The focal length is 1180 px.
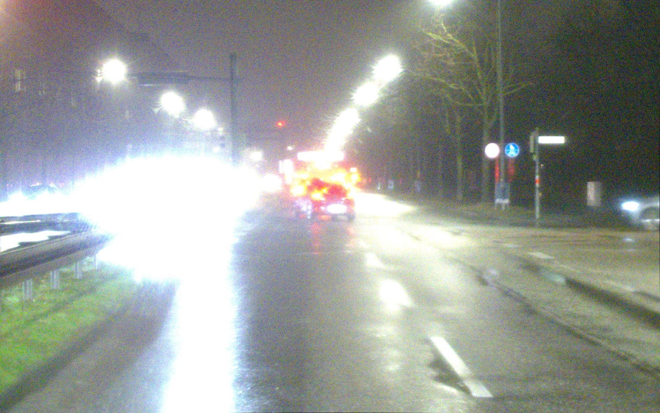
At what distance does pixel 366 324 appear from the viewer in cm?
1279

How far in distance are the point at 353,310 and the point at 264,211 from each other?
93.9 feet

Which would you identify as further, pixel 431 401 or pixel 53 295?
pixel 53 295

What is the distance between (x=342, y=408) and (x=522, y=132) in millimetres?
45535

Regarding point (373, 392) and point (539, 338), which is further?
point (539, 338)

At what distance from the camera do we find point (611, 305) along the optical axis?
1456 centimetres

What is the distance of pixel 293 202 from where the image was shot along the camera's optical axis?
139 feet

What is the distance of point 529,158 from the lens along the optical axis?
52626 mm

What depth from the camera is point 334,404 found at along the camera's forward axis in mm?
8298

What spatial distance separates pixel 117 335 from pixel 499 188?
1671 inches

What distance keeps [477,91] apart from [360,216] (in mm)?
13152

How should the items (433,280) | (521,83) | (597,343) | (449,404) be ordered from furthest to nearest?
(521,83) > (433,280) > (597,343) > (449,404)

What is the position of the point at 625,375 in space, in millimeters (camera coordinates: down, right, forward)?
(1400, 2424, 9589)

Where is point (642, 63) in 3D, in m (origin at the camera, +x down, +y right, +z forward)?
(-8.13, 18.64, 69.75)

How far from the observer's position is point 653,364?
10030mm

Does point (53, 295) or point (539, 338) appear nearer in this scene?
point (539, 338)

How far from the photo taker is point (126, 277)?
15531mm

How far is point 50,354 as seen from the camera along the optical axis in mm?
9287

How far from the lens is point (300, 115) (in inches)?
1656

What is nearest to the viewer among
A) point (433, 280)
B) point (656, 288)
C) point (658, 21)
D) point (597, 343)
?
point (597, 343)

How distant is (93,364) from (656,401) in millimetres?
4558

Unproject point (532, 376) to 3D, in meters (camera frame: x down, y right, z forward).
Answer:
(1.40, 1.66, 9.54)

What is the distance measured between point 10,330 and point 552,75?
4720 centimetres
